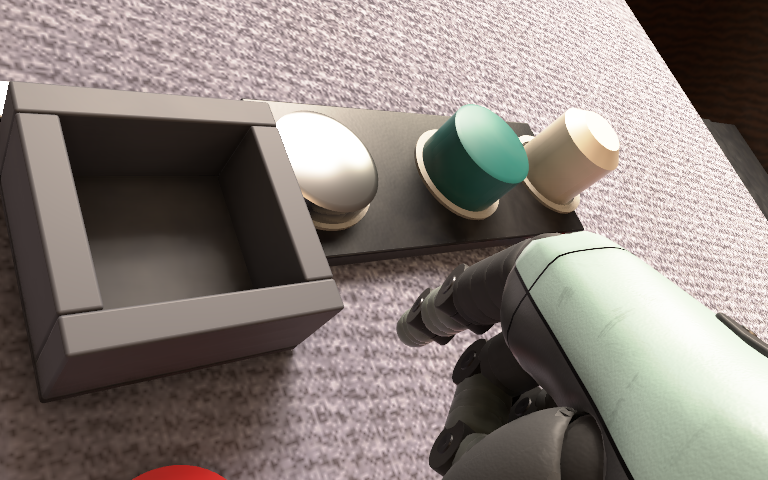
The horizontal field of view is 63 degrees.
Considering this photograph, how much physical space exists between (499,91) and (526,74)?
0.285 ft

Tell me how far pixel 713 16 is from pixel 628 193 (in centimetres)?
201.4

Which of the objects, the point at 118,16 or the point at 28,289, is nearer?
the point at 28,289

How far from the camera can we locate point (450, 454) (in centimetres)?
15.8

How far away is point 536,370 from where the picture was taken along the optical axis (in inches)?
4.64

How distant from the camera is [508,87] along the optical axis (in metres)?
0.758

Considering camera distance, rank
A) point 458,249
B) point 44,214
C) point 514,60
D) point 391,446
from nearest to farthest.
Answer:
1. point 44,214
2. point 391,446
3. point 458,249
4. point 514,60

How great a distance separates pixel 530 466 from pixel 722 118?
2674 millimetres

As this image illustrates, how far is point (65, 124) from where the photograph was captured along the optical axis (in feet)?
1.078

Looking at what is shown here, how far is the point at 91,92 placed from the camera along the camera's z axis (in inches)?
13.25

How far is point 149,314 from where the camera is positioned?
294 millimetres

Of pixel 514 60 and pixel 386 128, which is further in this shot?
pixel 514 60

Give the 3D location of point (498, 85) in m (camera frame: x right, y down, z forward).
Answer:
(0.138, -0.186, 0.746)

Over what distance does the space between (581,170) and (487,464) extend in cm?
54.9

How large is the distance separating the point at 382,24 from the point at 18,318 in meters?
0.477

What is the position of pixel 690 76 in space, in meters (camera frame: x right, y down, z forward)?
(1.216, -0.649, 2.466)

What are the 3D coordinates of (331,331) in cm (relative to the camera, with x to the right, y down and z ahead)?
(-3.7, 6.4, 43.3)

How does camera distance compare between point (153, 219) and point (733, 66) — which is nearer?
point (153, 219)

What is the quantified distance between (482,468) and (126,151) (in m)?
0.330

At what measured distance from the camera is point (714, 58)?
2.394 m

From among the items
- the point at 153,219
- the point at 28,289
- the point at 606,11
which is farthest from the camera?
the point at 606,11

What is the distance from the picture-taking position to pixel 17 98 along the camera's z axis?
12.22 inches

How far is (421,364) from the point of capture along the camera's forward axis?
46.4 cm
